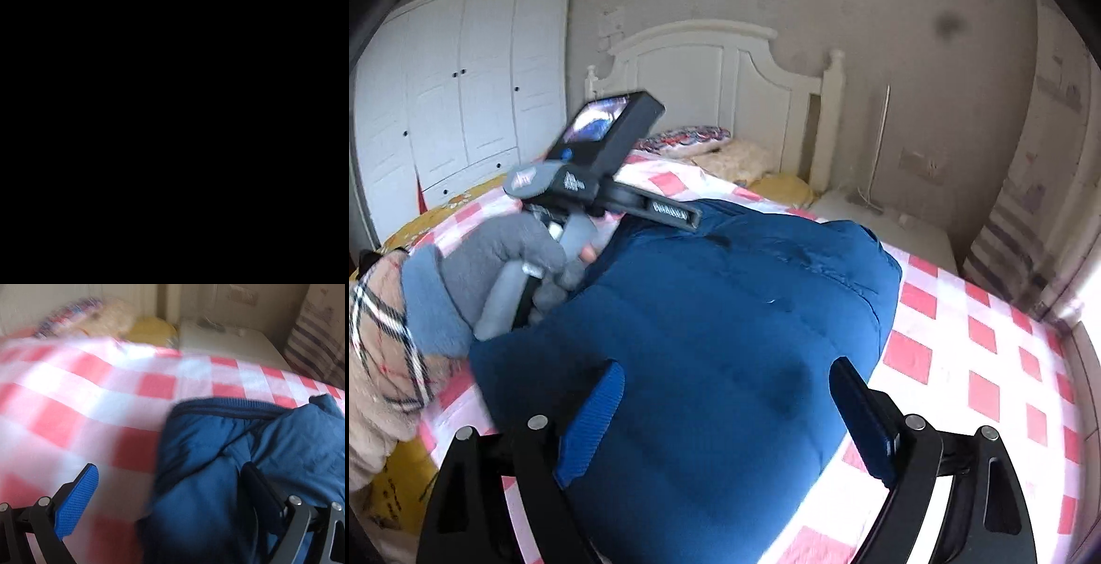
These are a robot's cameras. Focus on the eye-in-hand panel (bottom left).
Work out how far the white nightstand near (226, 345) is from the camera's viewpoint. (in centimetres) The depth is 68.6cm.
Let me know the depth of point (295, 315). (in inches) It's about 28.1in away.
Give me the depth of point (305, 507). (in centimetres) 5.5cm from the camera.
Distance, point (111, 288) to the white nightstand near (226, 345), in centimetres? I get 70.0cm.
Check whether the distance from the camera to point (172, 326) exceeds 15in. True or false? true
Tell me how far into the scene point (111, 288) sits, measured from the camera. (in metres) It's roughly 0.683m from the lens.
